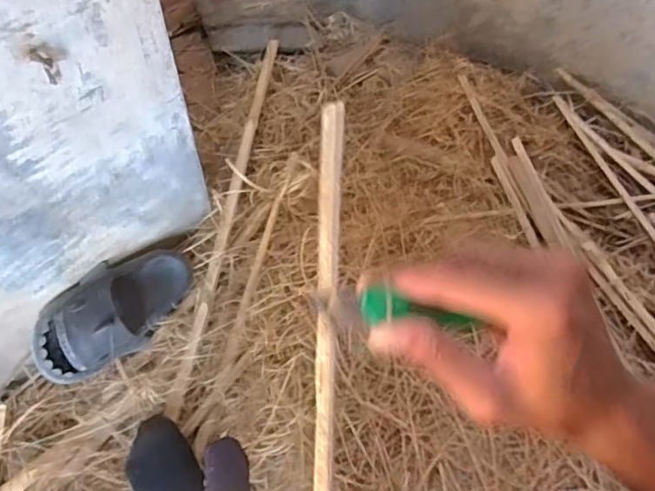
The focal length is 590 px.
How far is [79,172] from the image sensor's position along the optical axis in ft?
2.58

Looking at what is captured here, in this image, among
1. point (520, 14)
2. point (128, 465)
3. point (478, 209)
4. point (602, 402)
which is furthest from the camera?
point (520, 14)

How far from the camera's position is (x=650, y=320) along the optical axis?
3.140 ft

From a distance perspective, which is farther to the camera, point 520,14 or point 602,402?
point 520,14

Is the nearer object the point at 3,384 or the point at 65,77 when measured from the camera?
the point at 65,77

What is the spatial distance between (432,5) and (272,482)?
1075mm

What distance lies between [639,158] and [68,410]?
3.489 feet

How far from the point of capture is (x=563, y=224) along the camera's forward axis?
39.98 inches

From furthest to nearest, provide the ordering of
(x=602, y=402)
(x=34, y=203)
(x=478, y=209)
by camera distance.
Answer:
1. (x=478, y=209)
2. (x=34, y=203)
3. (x=602, y=402)

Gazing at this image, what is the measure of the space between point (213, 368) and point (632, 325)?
646 mm

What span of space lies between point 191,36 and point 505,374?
1.41 metres

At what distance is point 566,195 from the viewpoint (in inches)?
42.04

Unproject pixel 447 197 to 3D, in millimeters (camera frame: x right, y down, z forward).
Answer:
(218, -91, 1103)

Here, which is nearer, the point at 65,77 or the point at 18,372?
the point at 65,77

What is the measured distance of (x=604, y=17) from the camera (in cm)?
110.1

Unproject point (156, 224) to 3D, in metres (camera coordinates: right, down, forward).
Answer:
(-0.294, -0.035, 0.992)

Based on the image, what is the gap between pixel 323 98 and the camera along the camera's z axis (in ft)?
4.15

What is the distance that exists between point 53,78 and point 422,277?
22.37 inches

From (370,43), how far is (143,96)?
2.575 ft

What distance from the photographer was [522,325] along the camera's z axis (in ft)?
0.94

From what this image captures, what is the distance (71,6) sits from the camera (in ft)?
2.08

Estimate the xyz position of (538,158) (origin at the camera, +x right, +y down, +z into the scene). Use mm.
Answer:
(382, -162, 1108)

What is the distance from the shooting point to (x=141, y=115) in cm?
82.9
